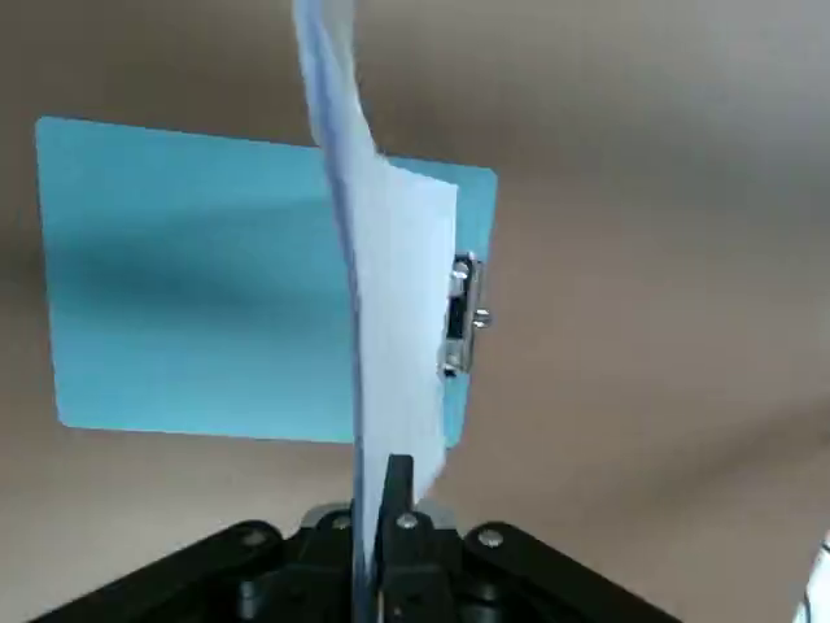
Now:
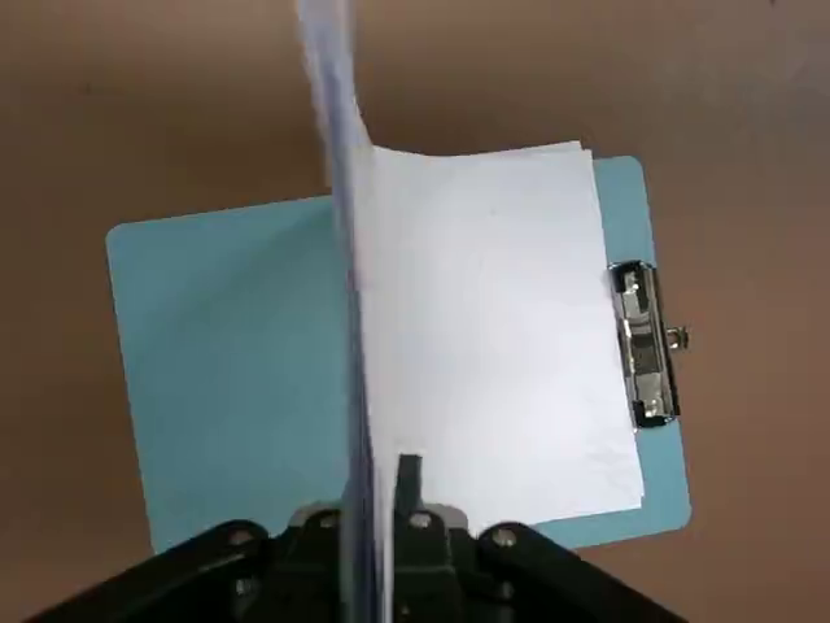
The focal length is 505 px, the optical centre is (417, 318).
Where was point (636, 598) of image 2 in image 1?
on the gripper
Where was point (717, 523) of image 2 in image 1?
[476, 449]
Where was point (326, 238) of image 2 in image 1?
[228, 176]
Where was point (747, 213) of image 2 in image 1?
[567, 238]
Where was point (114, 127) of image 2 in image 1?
[52, 27]
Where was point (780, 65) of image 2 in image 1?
[631, 127]
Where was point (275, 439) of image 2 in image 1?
[162, 321]
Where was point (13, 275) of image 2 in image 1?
out of view
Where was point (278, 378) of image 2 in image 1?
[171, 277]
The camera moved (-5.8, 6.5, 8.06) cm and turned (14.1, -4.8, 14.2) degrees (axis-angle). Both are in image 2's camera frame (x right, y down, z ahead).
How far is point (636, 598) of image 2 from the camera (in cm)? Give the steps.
Match in image 1: it moves with the camera, so can't triangulate
Estimated depth ≈ 8.5 cm
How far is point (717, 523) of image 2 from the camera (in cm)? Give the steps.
Match in image 1: (476, 449)
Lens distortion: small
With the camera's turn undone = (476, 449) rotated by (-14.1, 4.8, -14.2) degrees = (578, 569)
Shift in x = 578 − 717 = -139 px
Pixels from centre = 578 − 417 = 161 px
Depth = (focal length × move right − pixels from centre × move ahead) ÷ shift = (505 × (-5.8) − 161 × 8.06) ÷ (-139) = (-2929 − 1297.66) ÷ (-139) = -4226.66 ÷ (-139) = 30.4 cm
